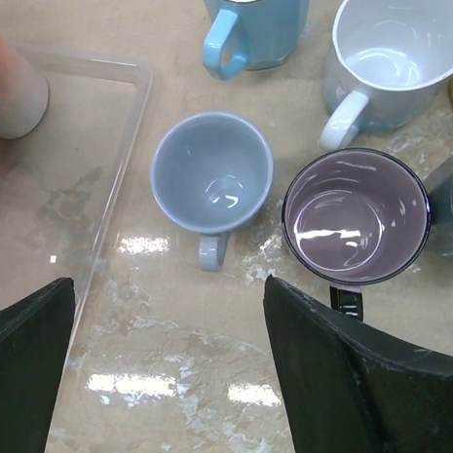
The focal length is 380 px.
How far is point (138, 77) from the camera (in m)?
0.393
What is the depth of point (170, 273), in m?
0.362
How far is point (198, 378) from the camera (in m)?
0.344
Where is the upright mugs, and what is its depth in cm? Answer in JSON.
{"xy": [212, 180], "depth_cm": 33.0}
